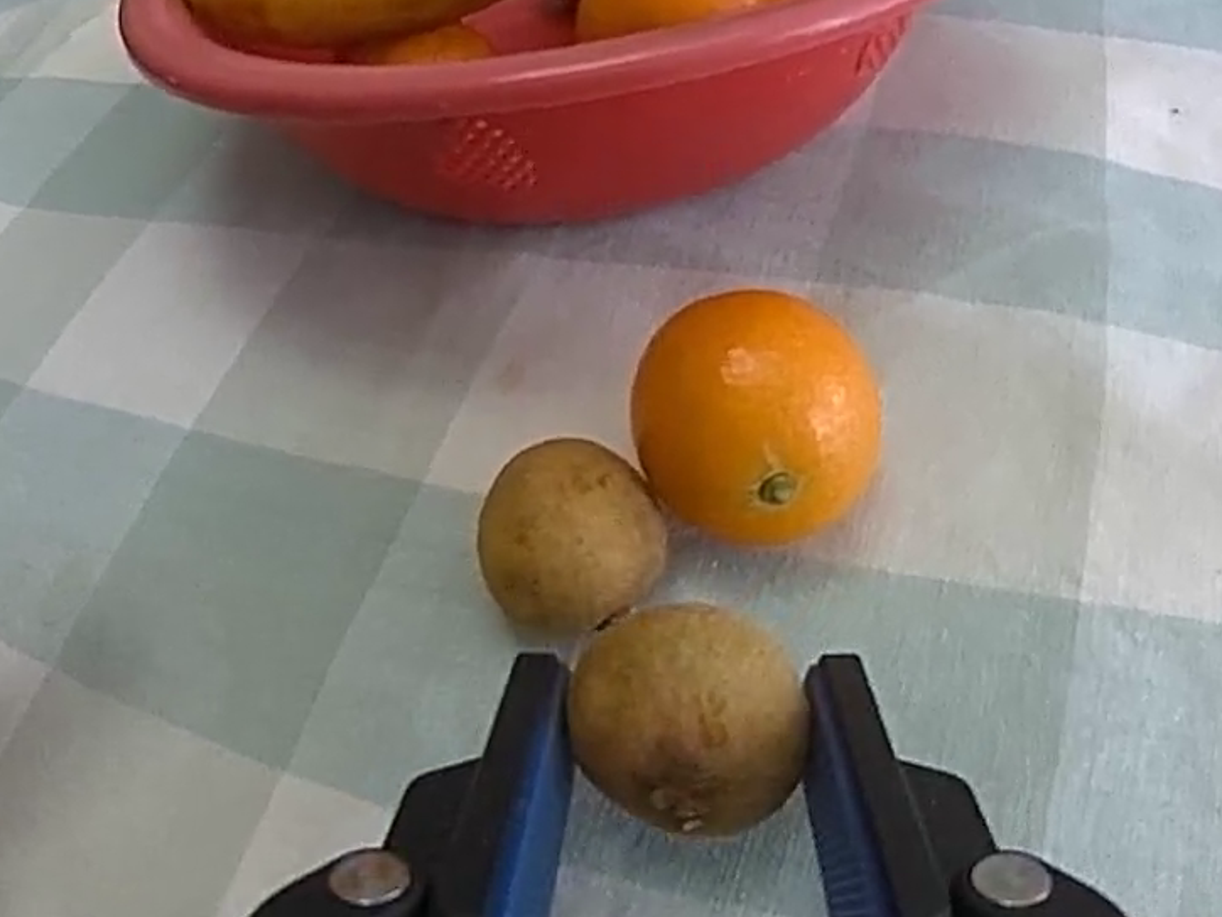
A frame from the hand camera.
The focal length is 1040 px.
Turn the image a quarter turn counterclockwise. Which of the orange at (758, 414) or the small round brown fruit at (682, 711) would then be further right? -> the small round brown fruit
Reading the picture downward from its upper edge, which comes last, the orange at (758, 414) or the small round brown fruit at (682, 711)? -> the small round brown fruit
